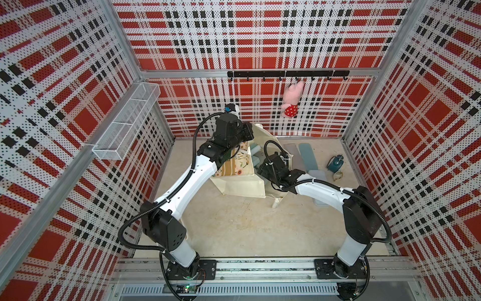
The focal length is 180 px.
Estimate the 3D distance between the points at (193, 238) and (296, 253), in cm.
46.2
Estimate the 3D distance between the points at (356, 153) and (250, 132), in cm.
84.5
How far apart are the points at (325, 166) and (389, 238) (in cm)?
67.5
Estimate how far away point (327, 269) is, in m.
0.743
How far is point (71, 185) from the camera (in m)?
0.544
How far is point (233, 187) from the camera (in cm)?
90.7
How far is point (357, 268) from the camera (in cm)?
74.3
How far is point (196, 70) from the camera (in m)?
0.914
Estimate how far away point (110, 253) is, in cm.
73.2
